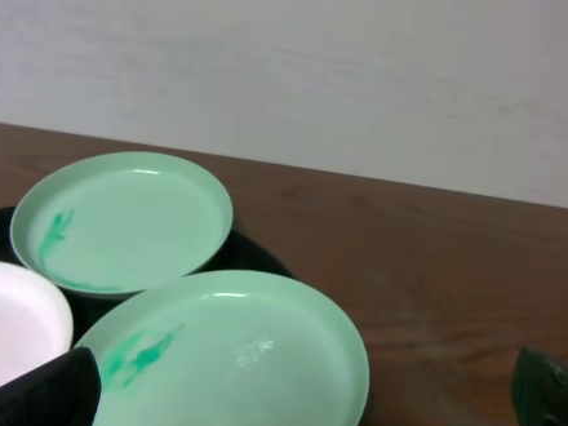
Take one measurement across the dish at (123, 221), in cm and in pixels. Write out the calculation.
Actual size: about 18.3 cm
Opposite edges: (19, 258), (223, 186)
Size in pixels = sqrt((223 - 19)^2 + (258 - 186)^2) = 216 px
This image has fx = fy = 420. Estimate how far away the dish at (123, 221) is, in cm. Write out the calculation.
Distance from the camera = focal length * actual size / size in pixels = 420 * 18.3 / 216 = 35.6 cm
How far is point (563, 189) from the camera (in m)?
0.616
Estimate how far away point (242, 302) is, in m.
0.323
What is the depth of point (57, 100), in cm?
56.7
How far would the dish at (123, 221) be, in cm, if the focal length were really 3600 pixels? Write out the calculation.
Distance from the camera = focal length * actual size / size in pixels = 3600 * 18.3 / 216 = 305.0 cm
